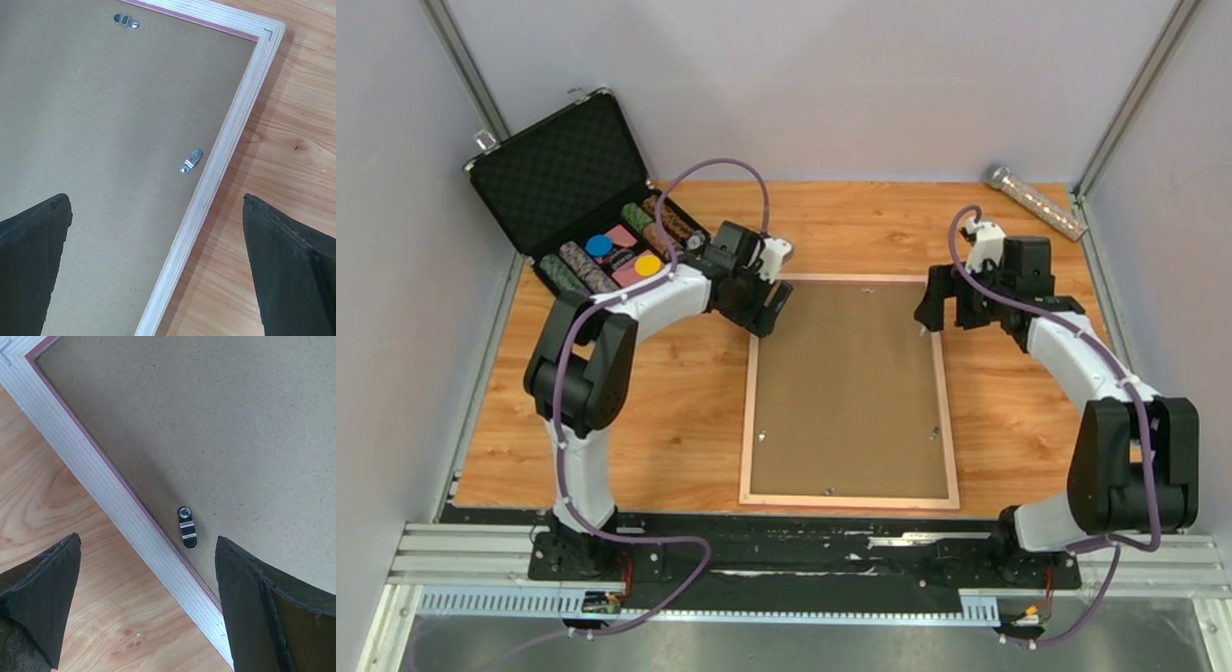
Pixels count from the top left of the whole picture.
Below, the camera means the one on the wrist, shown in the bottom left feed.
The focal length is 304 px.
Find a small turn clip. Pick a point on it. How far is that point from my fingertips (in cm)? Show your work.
Where the fingertips would meet: pixel (146, 542), depth ≈ 14.9 cm
Small turn clip: pixel (187, 527), depth ≈ 16.3 cm
Ahead = object depth − fingertip depth = 16.3 − 14.9 = 1.4 cm
Right of the fingertips ≈ 2.2 cm
Down from the fingertips ≈ -0.6 cm
Straight-line distance = √(ahead² + right² + down²) = √(1.4² + 2.2² + (-0.6)²) = 2.7 cm
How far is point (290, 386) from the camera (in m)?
0.149
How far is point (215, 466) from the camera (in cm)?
16.1
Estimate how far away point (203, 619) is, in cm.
18.4
